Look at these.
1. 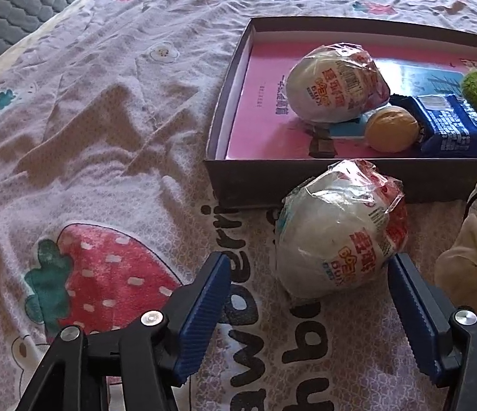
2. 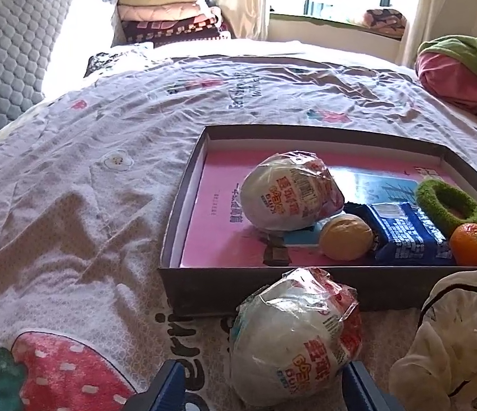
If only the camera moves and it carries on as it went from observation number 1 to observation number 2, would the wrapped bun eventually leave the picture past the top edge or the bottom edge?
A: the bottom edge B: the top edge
A

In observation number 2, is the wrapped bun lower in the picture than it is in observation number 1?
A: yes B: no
A

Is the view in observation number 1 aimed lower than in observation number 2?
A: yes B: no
A

